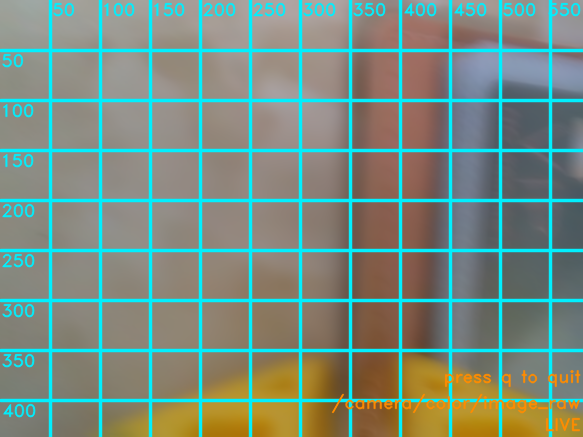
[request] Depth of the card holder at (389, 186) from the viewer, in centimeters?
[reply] About 9.4 cm.
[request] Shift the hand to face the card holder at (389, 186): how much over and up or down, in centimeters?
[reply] Right by 0.5 cm, then up by 2.9 cm.
